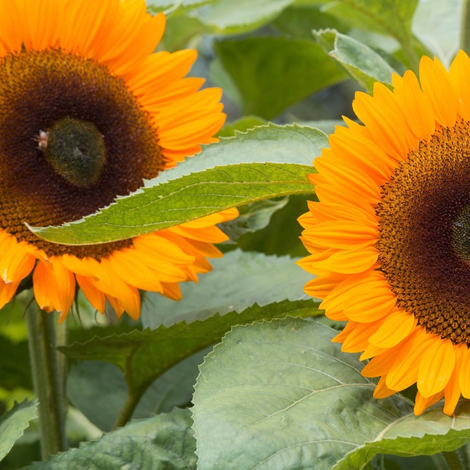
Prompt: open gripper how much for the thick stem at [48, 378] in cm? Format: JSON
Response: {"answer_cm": 1.5}

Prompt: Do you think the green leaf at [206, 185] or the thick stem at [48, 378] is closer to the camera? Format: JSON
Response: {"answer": "green leaf"}

